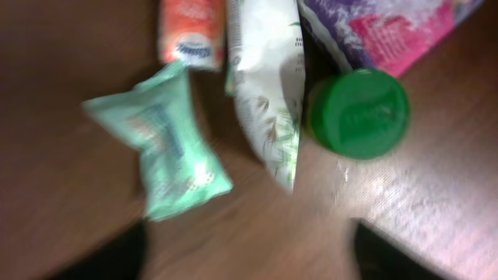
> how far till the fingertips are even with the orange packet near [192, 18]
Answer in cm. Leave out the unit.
16.4
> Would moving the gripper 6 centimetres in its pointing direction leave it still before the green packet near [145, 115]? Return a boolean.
True
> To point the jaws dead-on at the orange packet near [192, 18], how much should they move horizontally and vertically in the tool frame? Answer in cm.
left by 4.7, then up by 7.6
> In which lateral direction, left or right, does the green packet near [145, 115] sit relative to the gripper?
left
